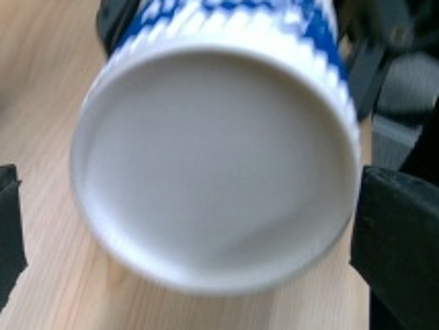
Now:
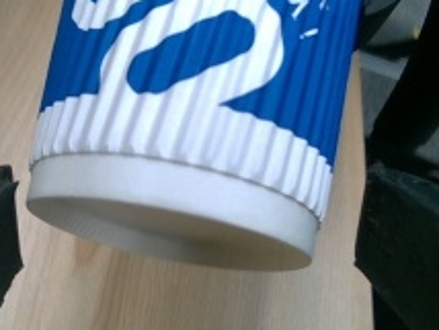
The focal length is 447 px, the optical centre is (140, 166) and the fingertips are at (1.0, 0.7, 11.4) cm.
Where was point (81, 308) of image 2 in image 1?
[107, 327]
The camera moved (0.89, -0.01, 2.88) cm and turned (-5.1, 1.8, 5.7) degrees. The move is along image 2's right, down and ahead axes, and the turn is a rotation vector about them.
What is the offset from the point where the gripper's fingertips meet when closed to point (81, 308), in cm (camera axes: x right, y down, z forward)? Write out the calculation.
Same point in image 1: (107, 327)
Lens distortion: small
With the camera's turn undone = (107, 327) rotated by (5.1, -1.8, -5.7) degrees = (108, 287)
Parallax in x = 108 − 81 = 27 px
Pixels from centre = 108 − 140 = -32 px
Depth = (focal length × move right − pixels from centre × move ahead) ÷ parallax = (447 × 0.89 − (-32) × 2.88) ÷ 27 = (397.83 − (-92.16)) ÷ 27 = 489.99 ÷ 27 = 18.1 cm
Right of the camera = (x − centre x) × depth ÷ focal length = (81 − 140) × 18.1 ÷ 447 = -2.4 cm
Down from the camera = (y − centre y) × depth ÷ focal length = (308 − 166) × 18.1 ÷ 447 = 5.7 cm
From the fingertips = (right, down, depth) − fingertips = (-2.4, 5.7, 18.1) − (1.0, 0.7, 11.4) = (-3.4, 5.0, 6.7) cm
Between the fingers? no
